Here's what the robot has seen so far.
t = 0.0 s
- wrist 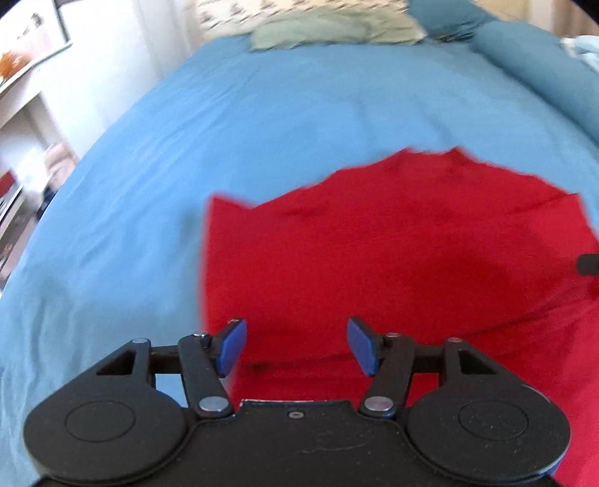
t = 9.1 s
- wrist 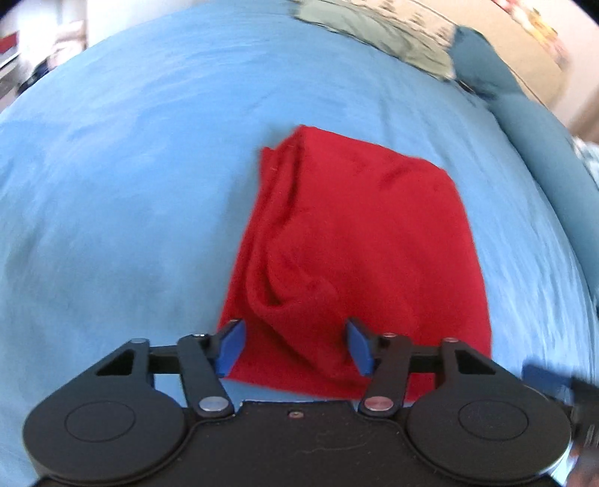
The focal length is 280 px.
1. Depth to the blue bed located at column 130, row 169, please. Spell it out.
Twenty centimetres
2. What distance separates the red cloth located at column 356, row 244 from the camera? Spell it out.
Eighteen centimetres
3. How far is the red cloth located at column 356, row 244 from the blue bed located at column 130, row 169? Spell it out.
Nineteen centimetres
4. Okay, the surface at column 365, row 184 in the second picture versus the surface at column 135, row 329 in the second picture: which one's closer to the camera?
The surface at column 135, row 329 in the second picture
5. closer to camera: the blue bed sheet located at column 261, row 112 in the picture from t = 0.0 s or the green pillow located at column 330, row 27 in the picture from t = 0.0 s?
The blue bed sheet
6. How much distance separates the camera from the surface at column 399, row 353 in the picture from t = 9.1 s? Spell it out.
Nine centimetres
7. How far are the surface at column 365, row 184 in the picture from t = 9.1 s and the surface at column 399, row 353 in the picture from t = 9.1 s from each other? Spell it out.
Sixteen centimetres
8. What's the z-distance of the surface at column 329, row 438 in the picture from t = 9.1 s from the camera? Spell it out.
Five centimetres
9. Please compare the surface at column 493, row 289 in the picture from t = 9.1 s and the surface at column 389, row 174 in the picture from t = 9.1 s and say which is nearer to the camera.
The surface at column 389, row 174 in the picture from t = 9.1 s
